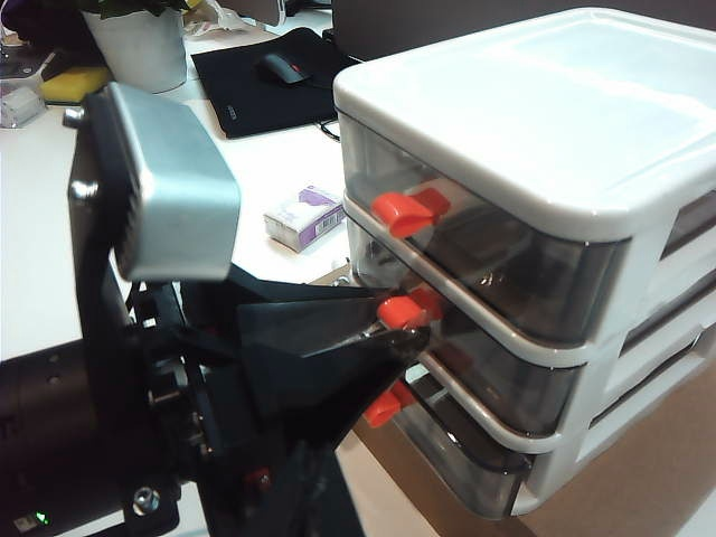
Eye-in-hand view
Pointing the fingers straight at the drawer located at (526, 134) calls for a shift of 5.9 centimetres to the right and 3.2 centimetres up.
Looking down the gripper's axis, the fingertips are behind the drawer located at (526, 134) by 10.2 centimetres.
